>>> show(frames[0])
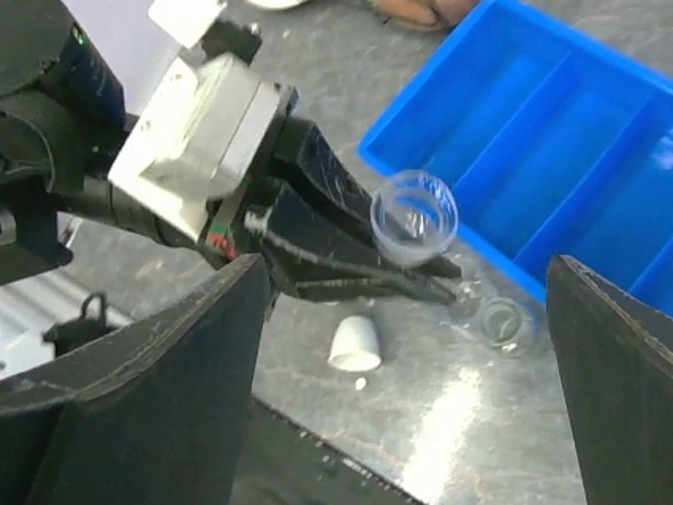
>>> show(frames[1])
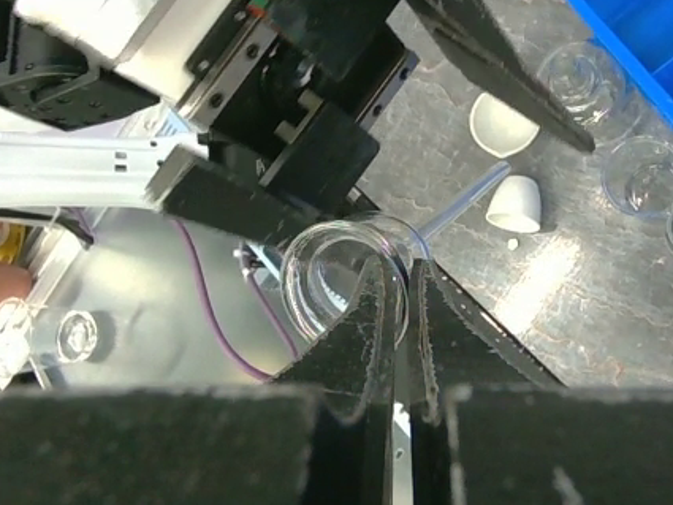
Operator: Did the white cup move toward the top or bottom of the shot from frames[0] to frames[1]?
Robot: top
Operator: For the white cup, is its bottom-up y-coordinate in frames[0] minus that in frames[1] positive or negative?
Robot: negative
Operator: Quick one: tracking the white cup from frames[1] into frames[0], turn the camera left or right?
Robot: left
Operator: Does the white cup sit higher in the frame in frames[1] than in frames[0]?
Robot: yes
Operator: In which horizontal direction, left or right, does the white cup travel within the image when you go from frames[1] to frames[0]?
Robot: left
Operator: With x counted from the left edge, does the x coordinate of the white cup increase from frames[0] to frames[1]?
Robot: yes
